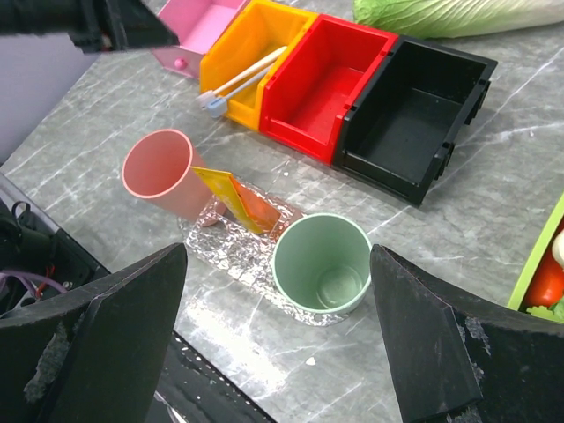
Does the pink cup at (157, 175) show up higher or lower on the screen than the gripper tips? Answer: Higher
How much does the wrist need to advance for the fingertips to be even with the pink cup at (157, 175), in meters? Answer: 0.226 meters
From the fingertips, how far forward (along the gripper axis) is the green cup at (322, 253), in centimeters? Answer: 12.3 centimeters
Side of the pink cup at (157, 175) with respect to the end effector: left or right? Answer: Left
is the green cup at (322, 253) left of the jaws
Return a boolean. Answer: False
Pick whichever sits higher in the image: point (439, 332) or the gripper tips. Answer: The gripper tips
